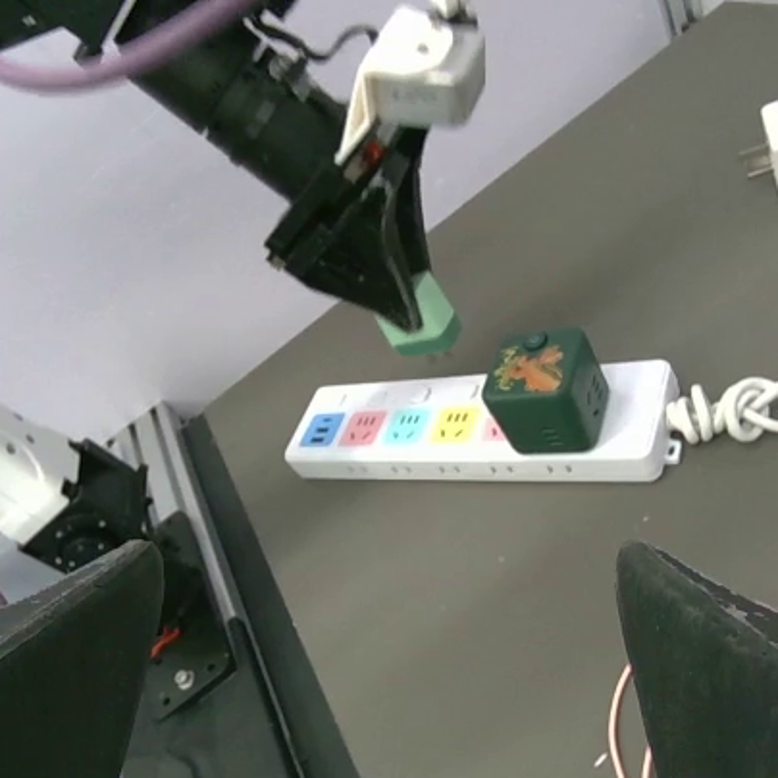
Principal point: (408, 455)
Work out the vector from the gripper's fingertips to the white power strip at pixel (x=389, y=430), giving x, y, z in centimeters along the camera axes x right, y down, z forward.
(-1.0, -3.8, 42.1)
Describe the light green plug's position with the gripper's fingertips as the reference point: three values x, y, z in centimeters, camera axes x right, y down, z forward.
(2.1, -9.2, 31.5)
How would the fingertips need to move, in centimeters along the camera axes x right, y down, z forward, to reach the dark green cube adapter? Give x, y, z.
(8.4, -5.6, 28.4)
